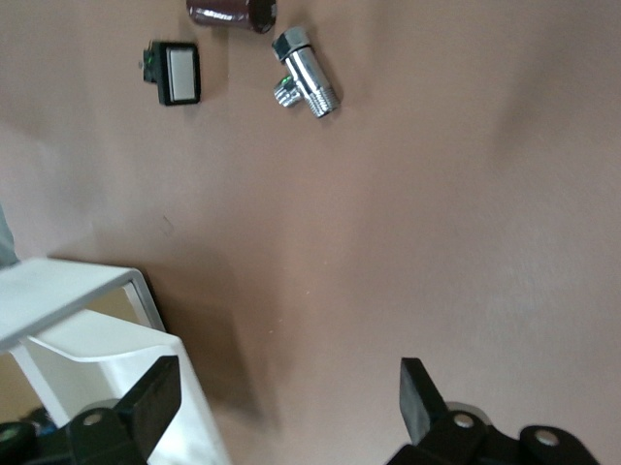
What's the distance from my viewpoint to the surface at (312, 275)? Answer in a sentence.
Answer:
I'd say 34.4 centimeters.
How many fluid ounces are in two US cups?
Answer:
16 fluid ounces
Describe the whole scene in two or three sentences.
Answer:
A plain tan surface is seen from above, with a shiny T-shaped fitting, a small black item with a pale rectangular face, and part of a dark brown cylinder near the top. A white open container or drawer-like object sits at the lower left. Two black gripper fingers reach in from the bottom edge.
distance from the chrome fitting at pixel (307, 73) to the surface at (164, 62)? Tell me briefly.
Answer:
Somewhere around 13.2 centimeters.
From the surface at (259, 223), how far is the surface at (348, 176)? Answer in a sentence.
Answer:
I get 11.1 centimeters.
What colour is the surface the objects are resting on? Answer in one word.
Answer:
Tan
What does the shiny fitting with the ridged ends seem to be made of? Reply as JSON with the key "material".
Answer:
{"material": "metal"}
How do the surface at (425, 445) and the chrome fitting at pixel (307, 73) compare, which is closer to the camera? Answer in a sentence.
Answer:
The surface at (425, 445) is nearer the lens.
